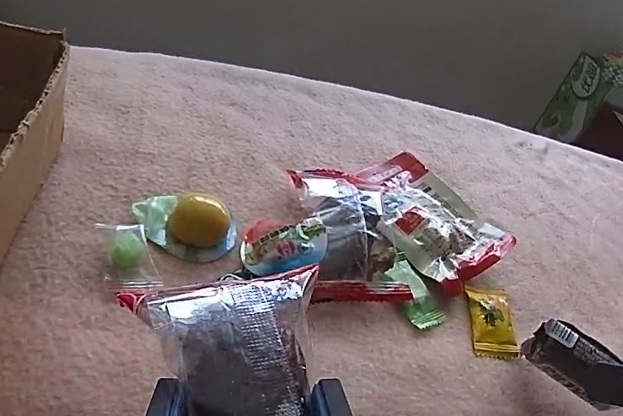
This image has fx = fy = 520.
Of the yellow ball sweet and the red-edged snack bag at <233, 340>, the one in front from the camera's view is the red-edged snack bag.
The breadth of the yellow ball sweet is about 27 mm.
